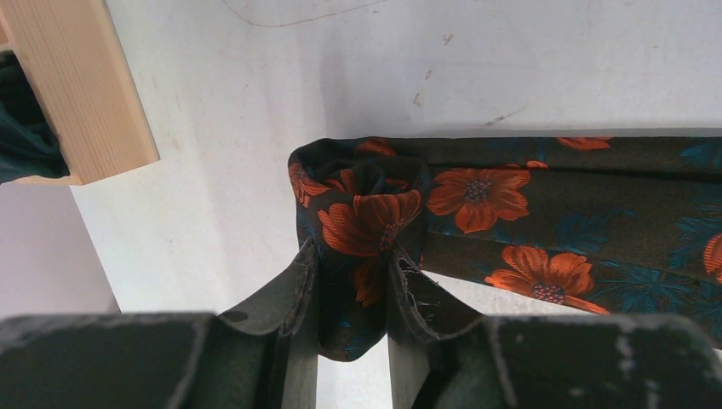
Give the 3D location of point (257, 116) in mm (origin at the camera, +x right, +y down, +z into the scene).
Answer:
(-60, -50, 205)

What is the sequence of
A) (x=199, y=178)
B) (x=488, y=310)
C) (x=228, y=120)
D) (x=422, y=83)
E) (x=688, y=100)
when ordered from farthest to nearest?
1. (x=199, y=178)
2. (x=228, y=120)
3. (x=488, y=310)
4. (x=422, y=83)
5. (x=688, y=100)

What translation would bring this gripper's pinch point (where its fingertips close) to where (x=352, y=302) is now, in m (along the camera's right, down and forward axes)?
(-0.001, 0.014, -0.028)

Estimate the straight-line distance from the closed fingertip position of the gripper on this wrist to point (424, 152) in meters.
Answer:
0.053

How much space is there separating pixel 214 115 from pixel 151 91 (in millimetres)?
56

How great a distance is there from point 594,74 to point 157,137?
0.257m

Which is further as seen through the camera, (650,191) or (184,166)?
(184,166)

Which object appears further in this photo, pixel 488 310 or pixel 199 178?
pixel 199 178

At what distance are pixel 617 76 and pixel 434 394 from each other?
0.411 ft

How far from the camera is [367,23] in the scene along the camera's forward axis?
157 mm

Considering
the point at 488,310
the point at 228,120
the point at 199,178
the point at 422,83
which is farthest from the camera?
the point at 199,178

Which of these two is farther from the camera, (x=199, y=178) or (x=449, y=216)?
(x=199, y=178)

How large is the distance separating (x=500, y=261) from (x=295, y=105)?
12.7 centimetres

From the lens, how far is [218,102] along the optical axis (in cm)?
21.5

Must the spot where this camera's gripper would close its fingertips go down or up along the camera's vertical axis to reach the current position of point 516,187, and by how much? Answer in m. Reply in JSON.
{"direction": "up", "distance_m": 0.025}

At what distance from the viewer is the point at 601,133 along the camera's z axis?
0.134 meters

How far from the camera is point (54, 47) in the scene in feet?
0.665

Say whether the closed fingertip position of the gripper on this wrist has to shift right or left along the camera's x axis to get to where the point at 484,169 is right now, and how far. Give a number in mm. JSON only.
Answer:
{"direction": "right", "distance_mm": 54}

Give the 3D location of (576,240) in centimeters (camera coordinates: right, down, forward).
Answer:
(8.4, 1.4, 14.3)

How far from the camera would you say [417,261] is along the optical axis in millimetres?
179

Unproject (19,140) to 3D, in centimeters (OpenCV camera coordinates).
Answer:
(-18.3, -3.5, 19.2)

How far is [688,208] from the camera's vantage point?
121 millimetres

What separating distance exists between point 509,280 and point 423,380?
11.9 cm

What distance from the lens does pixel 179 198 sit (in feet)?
0.885

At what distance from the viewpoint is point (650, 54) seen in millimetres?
119

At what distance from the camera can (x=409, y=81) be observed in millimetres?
159

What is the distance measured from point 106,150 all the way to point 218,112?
8.0 cm
